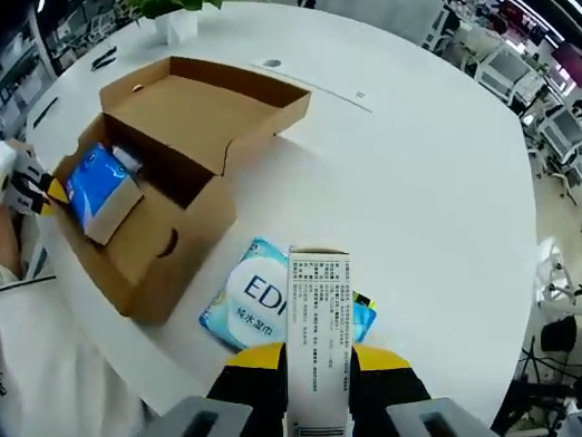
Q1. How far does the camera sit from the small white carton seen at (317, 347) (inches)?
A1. Approximately 3.4 inches.

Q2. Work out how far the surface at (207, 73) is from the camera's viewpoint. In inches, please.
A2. Approximately 12.4 inches.

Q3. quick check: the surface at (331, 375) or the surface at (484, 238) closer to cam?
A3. The surface at (331, 375).

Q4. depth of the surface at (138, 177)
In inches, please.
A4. Approximately 12.3 inches.

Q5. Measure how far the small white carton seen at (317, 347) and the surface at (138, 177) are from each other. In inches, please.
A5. Approximately 14.1 inches.

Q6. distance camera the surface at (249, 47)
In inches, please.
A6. Approximately 19.6 inches.

